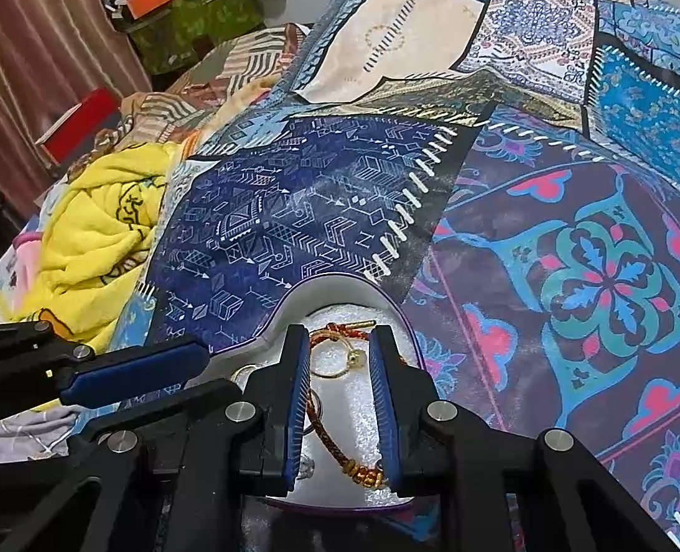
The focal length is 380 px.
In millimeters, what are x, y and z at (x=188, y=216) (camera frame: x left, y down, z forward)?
(112, -43, 268)

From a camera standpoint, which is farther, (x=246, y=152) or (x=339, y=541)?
(x=246, y=152)

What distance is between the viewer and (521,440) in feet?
0.236

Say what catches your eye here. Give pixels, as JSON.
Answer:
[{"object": "bracelet", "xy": [336, 451]}, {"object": "gold ring", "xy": [339, 362]}]

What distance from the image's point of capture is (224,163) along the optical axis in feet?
1.013

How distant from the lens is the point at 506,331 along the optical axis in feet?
0.529

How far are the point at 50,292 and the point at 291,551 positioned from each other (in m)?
0.441

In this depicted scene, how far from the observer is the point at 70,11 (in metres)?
1.076

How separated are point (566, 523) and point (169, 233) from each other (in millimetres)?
296

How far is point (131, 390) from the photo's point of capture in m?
0.120

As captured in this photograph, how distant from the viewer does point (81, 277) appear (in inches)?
14.87

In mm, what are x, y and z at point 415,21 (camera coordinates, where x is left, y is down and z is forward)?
(-107, -351, 441)

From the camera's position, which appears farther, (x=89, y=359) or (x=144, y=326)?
(x=144, y=326)

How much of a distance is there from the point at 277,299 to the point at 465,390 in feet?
0.338

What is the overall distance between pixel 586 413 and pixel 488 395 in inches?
1.86

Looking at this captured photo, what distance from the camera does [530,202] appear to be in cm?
17.8

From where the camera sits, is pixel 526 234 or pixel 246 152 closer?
pixel 526 234

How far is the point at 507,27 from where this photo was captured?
1.351 ft
